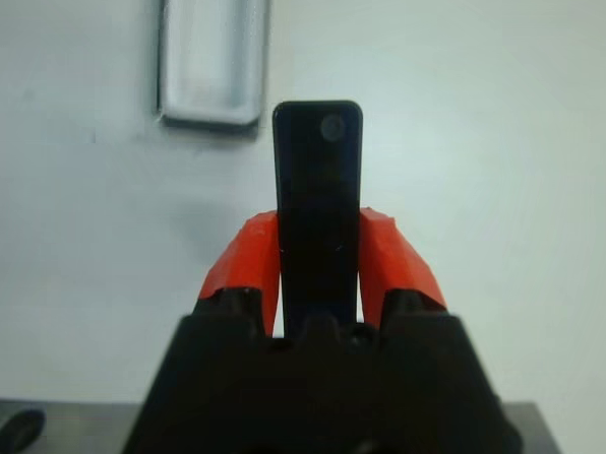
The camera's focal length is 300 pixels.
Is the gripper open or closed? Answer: Closed around an object
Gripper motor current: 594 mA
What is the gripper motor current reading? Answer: 594 mA
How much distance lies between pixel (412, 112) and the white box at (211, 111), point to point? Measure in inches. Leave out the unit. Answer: 4.8
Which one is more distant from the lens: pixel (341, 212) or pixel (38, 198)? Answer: pixel (38, 198)
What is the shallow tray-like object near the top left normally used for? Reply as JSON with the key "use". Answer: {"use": "holding small items"}
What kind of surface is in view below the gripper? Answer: It is a plain, smooth, whitish surface.
